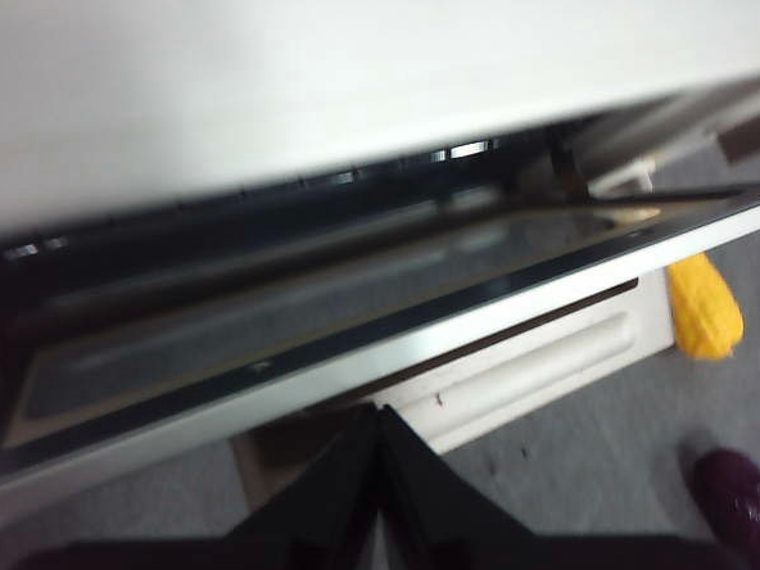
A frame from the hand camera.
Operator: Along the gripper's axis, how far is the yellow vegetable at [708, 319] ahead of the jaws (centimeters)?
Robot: around 24.4 centimeters
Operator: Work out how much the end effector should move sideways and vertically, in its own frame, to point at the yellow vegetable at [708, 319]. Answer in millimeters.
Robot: right 211 millimeters, down 67 millimeters
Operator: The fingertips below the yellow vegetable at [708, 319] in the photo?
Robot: yes
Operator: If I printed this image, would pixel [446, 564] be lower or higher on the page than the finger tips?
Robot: lower
